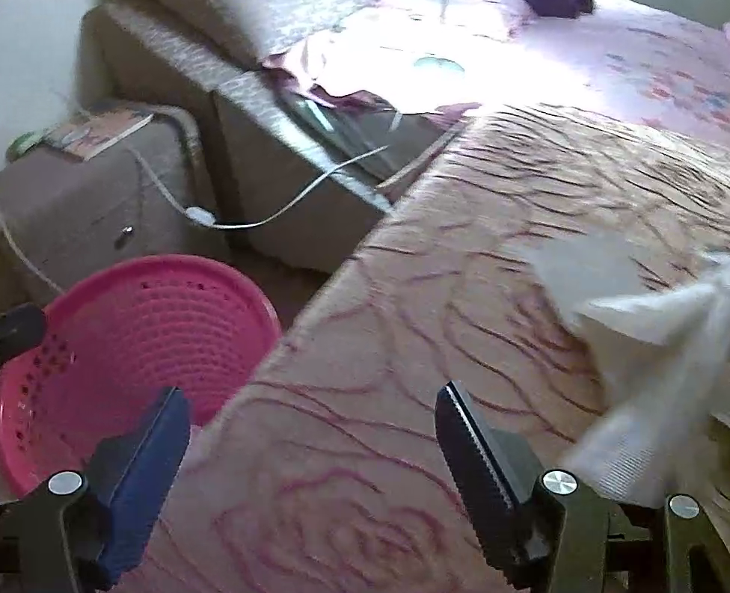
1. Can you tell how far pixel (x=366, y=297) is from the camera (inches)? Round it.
8 inches
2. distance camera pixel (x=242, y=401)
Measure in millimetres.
172 millimetres
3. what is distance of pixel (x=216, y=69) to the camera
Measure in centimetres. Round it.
83 centimetres
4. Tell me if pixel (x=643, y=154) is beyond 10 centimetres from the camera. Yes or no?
Yes
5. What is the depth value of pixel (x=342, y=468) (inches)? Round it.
6 inches
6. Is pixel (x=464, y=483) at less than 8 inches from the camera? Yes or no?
Yes
